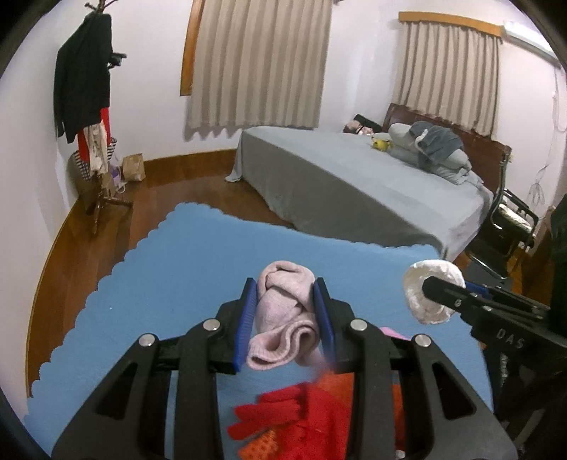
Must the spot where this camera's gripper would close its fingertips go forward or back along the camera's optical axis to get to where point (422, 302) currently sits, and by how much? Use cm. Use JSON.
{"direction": "forward", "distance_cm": 2.3}

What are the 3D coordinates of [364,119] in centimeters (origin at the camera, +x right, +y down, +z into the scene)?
(117.7, -167.5, 276.2)

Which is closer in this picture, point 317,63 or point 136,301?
point 136,301

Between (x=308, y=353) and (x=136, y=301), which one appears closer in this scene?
(x=308, y=353)

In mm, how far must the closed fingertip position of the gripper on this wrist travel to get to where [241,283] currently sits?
178

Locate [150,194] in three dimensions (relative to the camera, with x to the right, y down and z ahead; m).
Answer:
(-1.157, -0.329, 1.589)

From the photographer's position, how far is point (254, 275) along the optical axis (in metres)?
0.31

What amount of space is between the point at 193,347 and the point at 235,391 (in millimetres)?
159

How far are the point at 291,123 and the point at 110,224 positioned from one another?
2175mm

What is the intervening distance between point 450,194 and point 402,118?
1938 millimetres

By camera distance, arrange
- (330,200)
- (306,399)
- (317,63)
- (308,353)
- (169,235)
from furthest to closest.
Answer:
(317,63) → (330,200) → (169,235) → (306,399) → (308,353)

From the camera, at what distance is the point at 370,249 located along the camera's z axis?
390 millimetres

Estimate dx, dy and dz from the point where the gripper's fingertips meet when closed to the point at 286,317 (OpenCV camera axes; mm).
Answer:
(1, 12, -18)

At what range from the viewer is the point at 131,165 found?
1.63 meters

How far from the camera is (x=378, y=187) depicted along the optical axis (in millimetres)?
861

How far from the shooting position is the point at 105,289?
0.24 metres

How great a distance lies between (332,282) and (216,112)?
214.9cm

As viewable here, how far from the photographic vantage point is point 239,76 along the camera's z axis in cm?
174.4

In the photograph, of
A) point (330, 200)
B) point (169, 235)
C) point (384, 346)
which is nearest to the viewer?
point (384, 346)

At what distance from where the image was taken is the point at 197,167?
2.10m

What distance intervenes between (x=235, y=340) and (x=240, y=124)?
237.9 cm

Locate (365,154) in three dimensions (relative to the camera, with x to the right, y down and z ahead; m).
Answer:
(0.585, -0.572, 1.441)

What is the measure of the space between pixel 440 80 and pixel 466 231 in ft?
7.01

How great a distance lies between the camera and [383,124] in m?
2.58

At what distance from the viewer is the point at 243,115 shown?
2031mm

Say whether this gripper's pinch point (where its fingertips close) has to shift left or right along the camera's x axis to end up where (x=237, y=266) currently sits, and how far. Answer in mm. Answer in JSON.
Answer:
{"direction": "left", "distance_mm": 71}

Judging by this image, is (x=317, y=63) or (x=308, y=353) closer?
(x=308, y=353)
